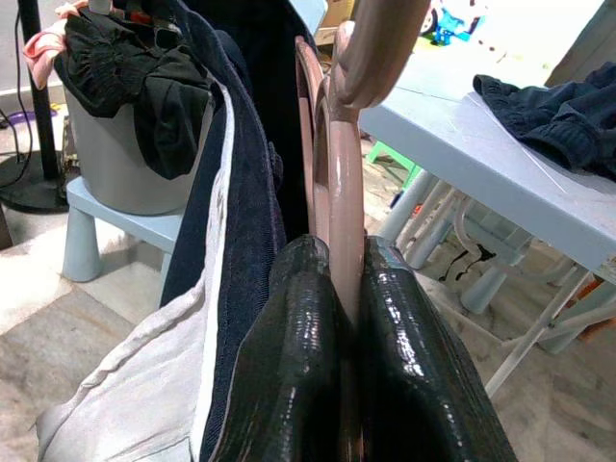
**Question:** Which of the spot at pixel (x=466, y=183) and the spot at pixel (x=354, y=173) is at the front, depth-wise? Answer in JSON.
**Answer:** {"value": "spot at pixel (x=354, y=173)"}

**Question:** What is the direct line distance between the spot at pixel (x=34, y=240) and the spot at pixel (x=87, y=361)? I need it in cm. Answer in JSON.
**Answer:** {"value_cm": 39.4}

**Question:** Please tell me the depth of the spot at pixel (x=87, y=361) as seen from the camera. I need it in cm. Answer in JSON.
**Answer:** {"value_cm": 86.5}

**Question:** Compared with the spot at pixel (x=34, y=240), is the spot at pixel (x=583, y=189) farther from the camera? Answer in JSON.
**Answer:** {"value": false}

**Question:** Tell me the distance between the camera and the spot at pixel (x=354, y=441). I need it in cm. Answer in JSON.
**Answer:** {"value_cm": 6.9}

**Question:** What's the distance to the spot at pixel (x=401, y=33) from the camera position? I need it in cm. Answer in JSON.
**Answer:** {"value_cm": 6.2}

